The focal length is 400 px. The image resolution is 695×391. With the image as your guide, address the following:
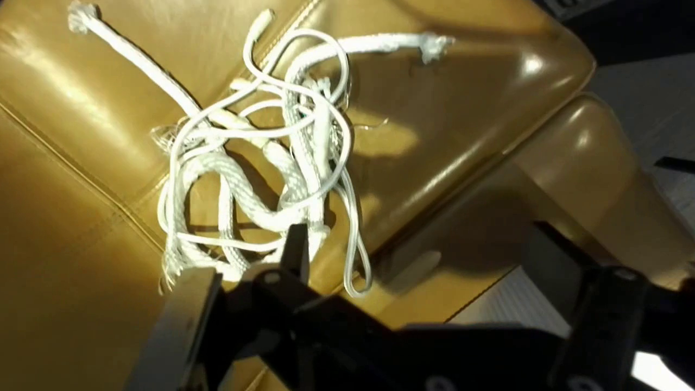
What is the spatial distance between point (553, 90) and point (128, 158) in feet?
1.334

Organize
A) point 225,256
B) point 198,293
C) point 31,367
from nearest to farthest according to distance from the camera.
point 198,293
point 31,367
point 225,256

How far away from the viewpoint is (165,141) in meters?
0.391

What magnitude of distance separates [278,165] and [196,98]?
10.1 cm

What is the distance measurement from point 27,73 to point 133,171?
0.130 m

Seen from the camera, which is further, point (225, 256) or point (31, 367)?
point (225, 256)

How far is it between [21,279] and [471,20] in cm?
42.3

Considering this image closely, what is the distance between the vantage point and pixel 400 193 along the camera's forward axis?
1.243 ft

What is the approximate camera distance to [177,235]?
392 mm

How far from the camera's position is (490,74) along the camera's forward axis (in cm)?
35.6

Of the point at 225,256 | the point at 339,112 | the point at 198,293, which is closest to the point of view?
the point at 198,293

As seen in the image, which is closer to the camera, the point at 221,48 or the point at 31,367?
the point at 31,367

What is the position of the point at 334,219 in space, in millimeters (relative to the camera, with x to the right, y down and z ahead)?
(-12, 23, 390)

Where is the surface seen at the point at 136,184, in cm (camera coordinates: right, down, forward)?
(-21.0, -1.1, 39.8)

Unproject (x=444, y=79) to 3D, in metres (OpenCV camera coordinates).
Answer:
(0.089, -0.105, 0.359)

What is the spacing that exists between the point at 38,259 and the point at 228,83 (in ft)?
0.711

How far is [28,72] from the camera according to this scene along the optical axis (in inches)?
14.86

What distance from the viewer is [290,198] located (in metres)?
0.387

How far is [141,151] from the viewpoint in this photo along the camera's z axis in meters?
0.394

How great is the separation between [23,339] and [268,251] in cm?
19.6

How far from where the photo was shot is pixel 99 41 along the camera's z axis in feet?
1.226

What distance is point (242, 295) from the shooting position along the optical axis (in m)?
0.116

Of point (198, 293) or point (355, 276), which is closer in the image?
point (198, 293)
